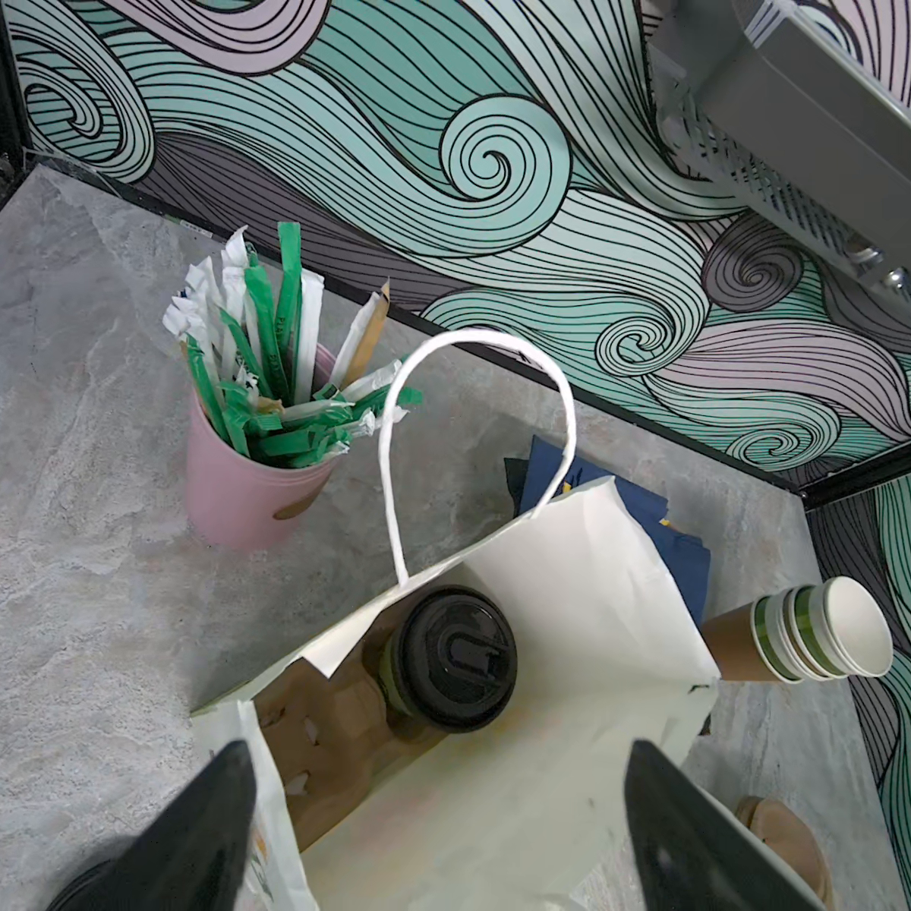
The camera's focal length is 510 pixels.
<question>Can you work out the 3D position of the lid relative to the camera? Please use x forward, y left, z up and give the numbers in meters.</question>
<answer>(0.337, -0.009, -0.104)</answer>
